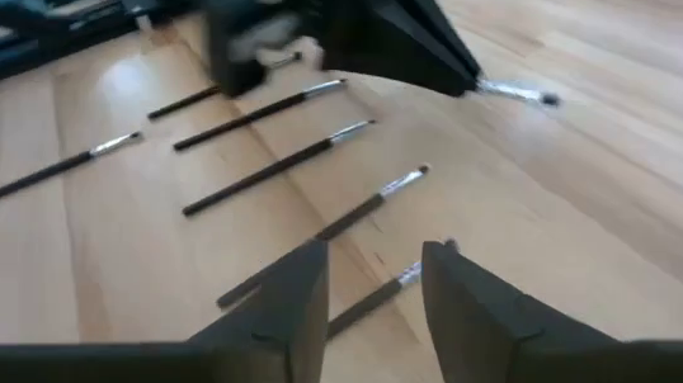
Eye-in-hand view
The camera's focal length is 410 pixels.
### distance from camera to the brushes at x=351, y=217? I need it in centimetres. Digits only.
23.2

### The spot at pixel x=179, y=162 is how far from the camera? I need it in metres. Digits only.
0.290

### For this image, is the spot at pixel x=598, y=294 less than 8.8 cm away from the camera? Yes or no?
No

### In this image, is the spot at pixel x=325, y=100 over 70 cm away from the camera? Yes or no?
No

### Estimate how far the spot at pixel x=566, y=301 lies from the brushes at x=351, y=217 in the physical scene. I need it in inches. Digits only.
4.4

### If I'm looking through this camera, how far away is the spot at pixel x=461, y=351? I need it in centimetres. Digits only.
8.2

